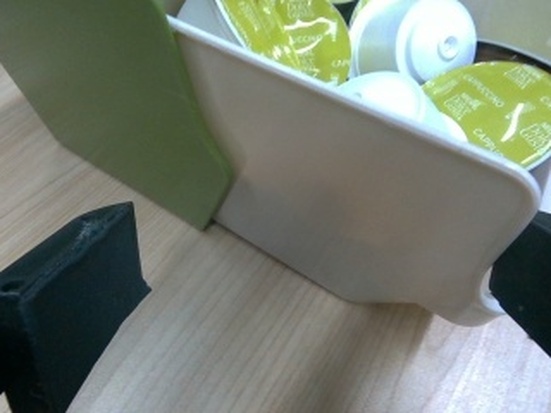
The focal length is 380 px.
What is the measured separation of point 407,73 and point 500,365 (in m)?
0.130

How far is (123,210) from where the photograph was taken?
0.264 feet

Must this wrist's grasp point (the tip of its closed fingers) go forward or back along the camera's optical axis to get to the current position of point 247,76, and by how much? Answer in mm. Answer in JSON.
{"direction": "back", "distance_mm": 20}

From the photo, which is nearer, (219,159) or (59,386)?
(59,386)

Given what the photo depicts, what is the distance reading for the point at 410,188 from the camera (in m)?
0.081

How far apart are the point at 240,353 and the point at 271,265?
43mm

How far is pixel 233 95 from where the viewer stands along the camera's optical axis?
10.3 cm

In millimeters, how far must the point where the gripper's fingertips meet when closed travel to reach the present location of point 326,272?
51

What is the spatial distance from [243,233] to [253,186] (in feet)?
0.156

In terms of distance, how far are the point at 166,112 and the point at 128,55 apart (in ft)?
0.066

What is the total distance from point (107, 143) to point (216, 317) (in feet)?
0.320

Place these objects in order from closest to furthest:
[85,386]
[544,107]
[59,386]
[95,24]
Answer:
1. [59,386]
2. [95,24]
3. [544,107]
4. [85,386]

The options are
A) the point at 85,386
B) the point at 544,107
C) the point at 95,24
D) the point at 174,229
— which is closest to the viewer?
the point at 95,24

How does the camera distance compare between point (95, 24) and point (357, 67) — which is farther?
point (357, 67)

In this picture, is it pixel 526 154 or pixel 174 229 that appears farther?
pixel 174 229

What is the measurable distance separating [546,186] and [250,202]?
0.364 ft

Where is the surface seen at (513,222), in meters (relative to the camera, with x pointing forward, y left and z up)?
(0.073, -0.047, -0.003)

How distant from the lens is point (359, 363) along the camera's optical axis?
6.18 inches

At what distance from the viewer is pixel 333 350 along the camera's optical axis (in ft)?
0.527

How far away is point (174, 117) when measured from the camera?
124 millimetres

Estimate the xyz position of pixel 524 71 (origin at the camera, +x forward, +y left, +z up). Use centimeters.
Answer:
(14.2, -9.6, 5.2)

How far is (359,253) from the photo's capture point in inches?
5.07

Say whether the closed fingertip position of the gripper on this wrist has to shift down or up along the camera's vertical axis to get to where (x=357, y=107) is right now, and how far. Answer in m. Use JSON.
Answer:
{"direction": "up", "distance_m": 0.028}

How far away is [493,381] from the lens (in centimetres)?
15.1

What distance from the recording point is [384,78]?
13.3cm

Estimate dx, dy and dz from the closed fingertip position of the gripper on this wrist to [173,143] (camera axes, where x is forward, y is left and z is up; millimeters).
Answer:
(25, 49, 31)

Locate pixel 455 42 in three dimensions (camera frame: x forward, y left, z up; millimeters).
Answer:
(162, -79, 72)
